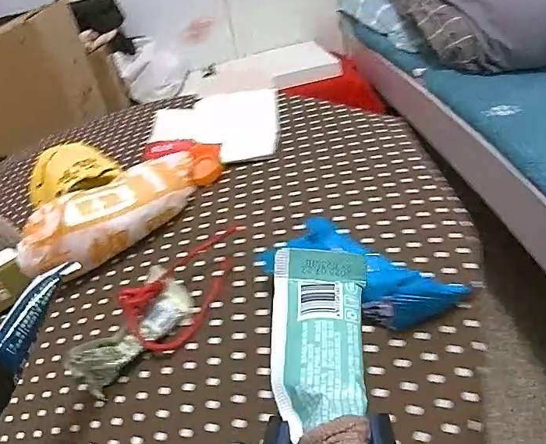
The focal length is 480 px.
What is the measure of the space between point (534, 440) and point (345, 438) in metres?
0.885

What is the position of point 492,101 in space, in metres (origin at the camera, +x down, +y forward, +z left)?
(-0.279, 0.956, -0.466)

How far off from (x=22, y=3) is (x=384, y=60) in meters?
1.173

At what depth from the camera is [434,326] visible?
0.200 meters

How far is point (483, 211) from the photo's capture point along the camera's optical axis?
1303 mm

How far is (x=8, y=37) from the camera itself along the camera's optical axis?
78.5cm

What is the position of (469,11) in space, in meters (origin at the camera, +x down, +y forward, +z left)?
(-0.524, 1.008, -0.443)

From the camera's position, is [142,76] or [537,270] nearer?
[537,270]

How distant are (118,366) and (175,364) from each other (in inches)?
1.11

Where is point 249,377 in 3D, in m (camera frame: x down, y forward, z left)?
(0.066, 0.201, 0.011)

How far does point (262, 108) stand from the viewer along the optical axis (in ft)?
1.200

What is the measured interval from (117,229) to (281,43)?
148.8cm

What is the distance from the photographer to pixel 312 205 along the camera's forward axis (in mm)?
290

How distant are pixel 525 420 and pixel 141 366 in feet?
2.820

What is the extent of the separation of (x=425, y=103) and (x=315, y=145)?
87.0 cm

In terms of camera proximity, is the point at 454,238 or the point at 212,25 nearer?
the point at 454,238

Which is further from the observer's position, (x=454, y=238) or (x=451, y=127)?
(x=451, y=127)

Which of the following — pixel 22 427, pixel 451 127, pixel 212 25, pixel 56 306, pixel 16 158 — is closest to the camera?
pixel 22 427

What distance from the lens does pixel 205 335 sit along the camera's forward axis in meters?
0.226

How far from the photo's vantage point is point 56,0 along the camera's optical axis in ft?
3.253

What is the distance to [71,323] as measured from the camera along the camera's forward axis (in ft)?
0.840

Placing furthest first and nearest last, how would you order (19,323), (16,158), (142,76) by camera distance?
(142,76)
(16,158)
(19,323)

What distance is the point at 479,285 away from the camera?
0.214 m
